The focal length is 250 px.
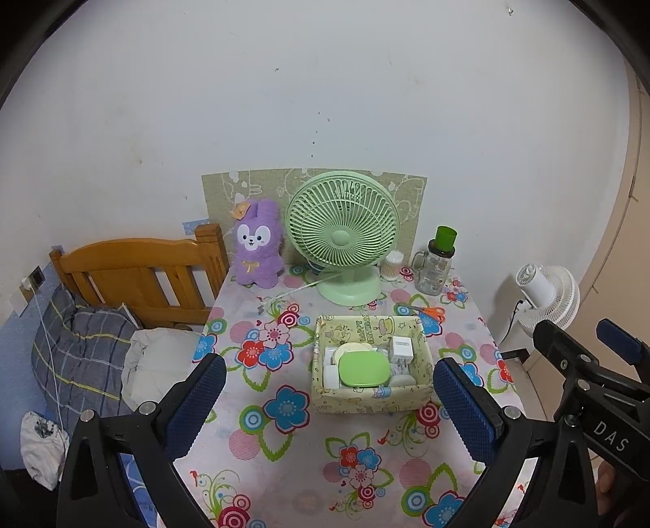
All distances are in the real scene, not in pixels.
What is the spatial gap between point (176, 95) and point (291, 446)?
2.655 ft

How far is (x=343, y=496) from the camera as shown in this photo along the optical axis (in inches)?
11.14

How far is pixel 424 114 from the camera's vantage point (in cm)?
47.7

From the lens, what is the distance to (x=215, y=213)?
0.629 metres

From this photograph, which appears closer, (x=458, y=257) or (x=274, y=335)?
(x=274, y=335)

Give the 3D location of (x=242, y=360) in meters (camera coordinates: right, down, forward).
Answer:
(-0.177, 0.158, 0.480)

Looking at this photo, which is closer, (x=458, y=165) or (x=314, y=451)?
(x=314, y=451)

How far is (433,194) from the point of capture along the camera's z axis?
0.616 metres

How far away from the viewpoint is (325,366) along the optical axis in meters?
0.423

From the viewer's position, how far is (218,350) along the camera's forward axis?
0.494 metres

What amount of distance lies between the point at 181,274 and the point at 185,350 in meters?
0.283

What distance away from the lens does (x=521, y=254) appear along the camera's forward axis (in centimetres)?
74.2

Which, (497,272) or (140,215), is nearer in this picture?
(140,215)

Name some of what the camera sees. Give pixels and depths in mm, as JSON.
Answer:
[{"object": "scissors", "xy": [427, 312], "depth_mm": 599}, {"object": "box", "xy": [372, 396], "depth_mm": 339}]

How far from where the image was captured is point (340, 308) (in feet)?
1.988

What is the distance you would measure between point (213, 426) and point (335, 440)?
220 mm

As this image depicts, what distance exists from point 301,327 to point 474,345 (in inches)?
16.38

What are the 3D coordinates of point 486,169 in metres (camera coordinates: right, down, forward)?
(0.453, -0.330, 0.556)
